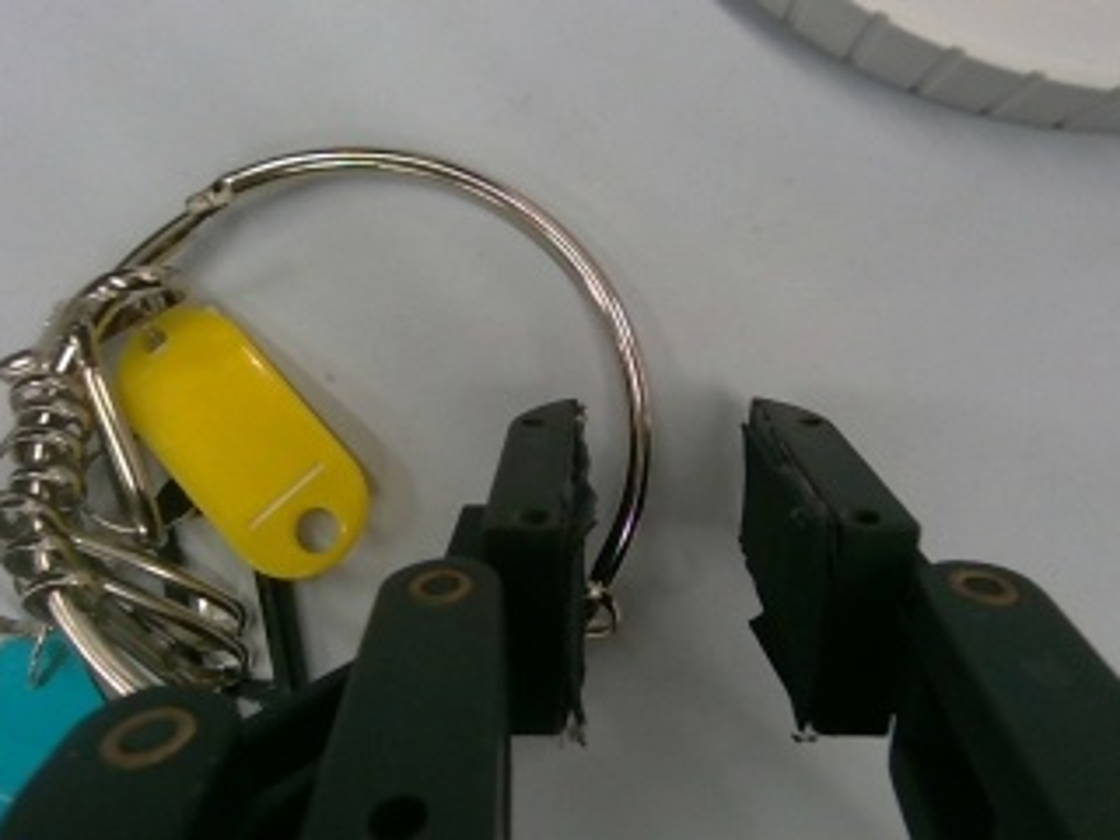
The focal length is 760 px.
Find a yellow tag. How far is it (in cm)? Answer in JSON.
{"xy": [236, 435], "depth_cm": 11.5}
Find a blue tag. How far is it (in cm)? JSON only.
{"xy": [15, 719], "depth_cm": 12.8}
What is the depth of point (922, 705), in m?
0.07
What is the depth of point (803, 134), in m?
0.11
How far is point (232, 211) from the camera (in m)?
0.12
